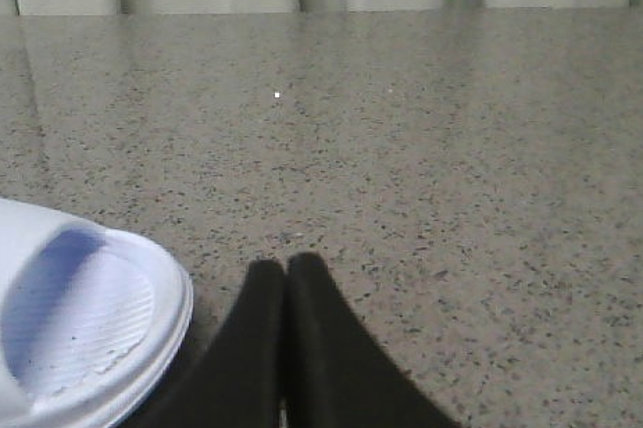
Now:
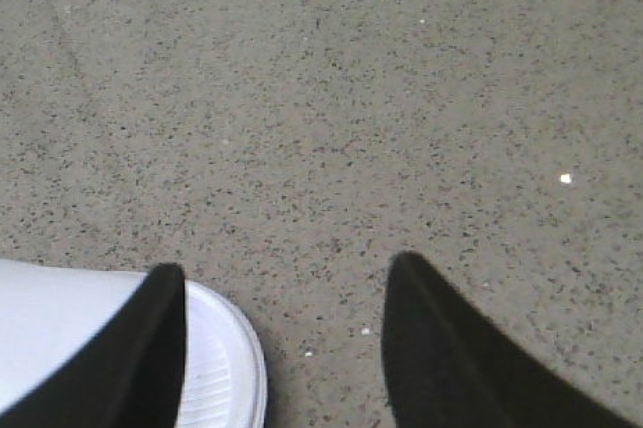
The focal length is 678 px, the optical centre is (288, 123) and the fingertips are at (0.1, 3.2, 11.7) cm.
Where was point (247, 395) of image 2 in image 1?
[167, 315]
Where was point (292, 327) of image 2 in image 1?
[228, 298]
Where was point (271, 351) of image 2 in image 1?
[201, 316]
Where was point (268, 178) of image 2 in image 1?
[223, 185]
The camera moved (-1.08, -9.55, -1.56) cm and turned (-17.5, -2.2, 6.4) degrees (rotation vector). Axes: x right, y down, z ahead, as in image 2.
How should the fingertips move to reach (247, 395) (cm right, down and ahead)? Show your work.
In image 1: (167, 315)
Lens distortion: small
Without the rotation = (167, 315) rotated by (17.5, 2.2, -6.4) degrees = (208, 113)
Parallax in y = 113 − 395 = -282 px
Pixels from centre = 113 − 123 = -10 px
Depth = (focal length × move down − pixels from centre × move ahead) / parallax = (678 × (-9.55) − (-10) × (-1.56)) / (-282) = (-6474.9 − 15.6) / (-282) = -6490.5 / (-282) = 23.0 cm
Right of the camera = (x − centre x) × depth / focal length = (247 − 288) × 23.0 / 678 = -1.4 cm
Down from the camera = (y − centre y) × depth / focal length = (395 − 123) × 23.0 / 678 = 9.2 cm
Offset = (right, down, depth) − fingertips = (-1.4, 9.2, 23.0) − (0.1, 3.2, 11.7) = (-1.5, 6.0, 11.3) cm
Between the fingers? no
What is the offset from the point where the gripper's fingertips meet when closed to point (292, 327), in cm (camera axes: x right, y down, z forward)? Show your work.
In image 1: (228, 298)
Lens distortion: small
Without the rotation = (228, 298) rotated by (17.5, 2.2, -6.4) degrees = (264, 91)
Parallax in y = 91 − 327 = -236 px
Pixels from centre = 91 − 123 = -32 px
Depth = (focal length × move down − pixels from centre × move ahead) / parallax = (678 × (-9.55) − (-32) × (-1.56)) / (-236) = (-6474.9 − 49.92) / (-236) = -6524.82 / (-236) = 27.6 cm
Right of the camera = (x − centre x) × depth / focal length = (292 − 288) × 27.6 / 678 = 0.2 cm
Down from the camera = (y − centre y) × depth / focal length = (327 − 123) × 27.6 / 678 = 8.3 cm
Offset = (right, down, depth) − fingertips = (0.2, 8.3, 27.6) − (0.1, 3.2, 11.7) = (0.1, 5.1, 15.9) cm
Between the fingers? no
